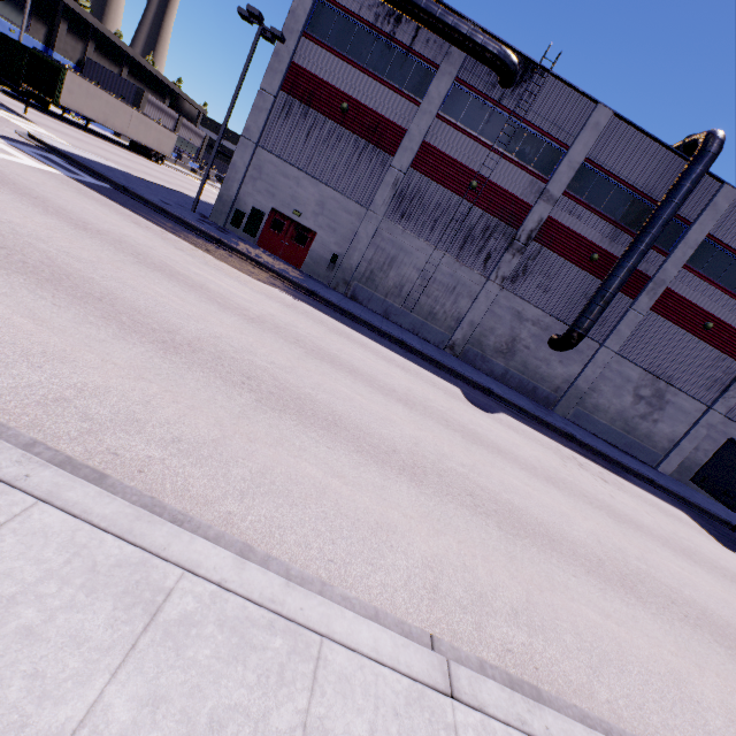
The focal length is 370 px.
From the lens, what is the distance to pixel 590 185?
20109mm

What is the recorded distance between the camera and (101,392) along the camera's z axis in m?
4.70

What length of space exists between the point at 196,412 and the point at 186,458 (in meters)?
1.03

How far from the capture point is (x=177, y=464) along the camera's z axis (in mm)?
4285

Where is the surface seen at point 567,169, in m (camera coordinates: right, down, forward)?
(10.67, -10.61, 19.69)

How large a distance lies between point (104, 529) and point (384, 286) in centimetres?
2043

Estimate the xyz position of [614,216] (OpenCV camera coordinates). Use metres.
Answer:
(13.70, -8.40, 20.44)

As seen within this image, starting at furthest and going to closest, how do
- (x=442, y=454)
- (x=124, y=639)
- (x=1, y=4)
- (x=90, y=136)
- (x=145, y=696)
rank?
(x=1, y=4)
(x=90, y=136)
(x=442, y=454)
(x=124, y=639)
(x=145, y=696)

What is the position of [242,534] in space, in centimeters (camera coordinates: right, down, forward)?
(-133, 175, 388)

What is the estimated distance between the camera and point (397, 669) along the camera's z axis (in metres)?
3.12

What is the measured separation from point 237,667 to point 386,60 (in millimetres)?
24688

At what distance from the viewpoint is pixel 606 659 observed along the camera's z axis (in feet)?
16.6

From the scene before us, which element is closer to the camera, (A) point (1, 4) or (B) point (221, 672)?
(B) point (221, 672)

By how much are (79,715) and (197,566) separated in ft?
3.51

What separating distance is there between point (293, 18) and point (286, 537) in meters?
24.6

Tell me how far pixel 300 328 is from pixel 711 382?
2537 cm

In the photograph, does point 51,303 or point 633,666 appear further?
point 51,303

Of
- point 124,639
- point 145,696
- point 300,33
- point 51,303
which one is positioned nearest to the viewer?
point 145,696

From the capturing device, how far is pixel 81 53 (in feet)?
148

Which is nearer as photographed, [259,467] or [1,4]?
[259,467]

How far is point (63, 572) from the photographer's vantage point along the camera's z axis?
2547 mm

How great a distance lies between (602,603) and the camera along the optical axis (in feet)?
20.7

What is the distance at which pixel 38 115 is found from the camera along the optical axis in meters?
26.6
